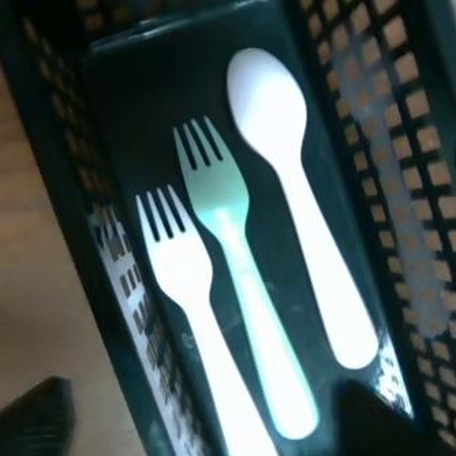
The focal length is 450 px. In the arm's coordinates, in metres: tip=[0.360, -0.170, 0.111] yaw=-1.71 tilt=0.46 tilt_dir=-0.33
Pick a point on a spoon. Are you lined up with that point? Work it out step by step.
Spoon: at (296, 205)
Going straight down, the gripper lands at: (172, 316)
Gap right in the image: about 0.058 m
Gap up in the image: about 0.052 m
Image right, in the arm's axes = (cos(yaw), sin(yaw)) = (cos(-1.71), sin(-1.71)) = (-0.139, -0.990)
Image up, in the arm's axes = (-sin(yaw), cos(yaw)) = (0.990, -0.139)
Move = gap right * image right + gap up * image up = 0.058 * (-0.139, -0.990) + 0.052 * (0.990, -0.139) = (0.043, -0.065) m
Target = tip + move = (0.360, -0.170) + (0.043, -0.065) = (0.403, -0.235) m
Length of the move = sqrt(0.043^2 + (-0.065)^2) = 0.078 m
Lined up (within 0.02 m)? 0.078 >= 0.02, so no
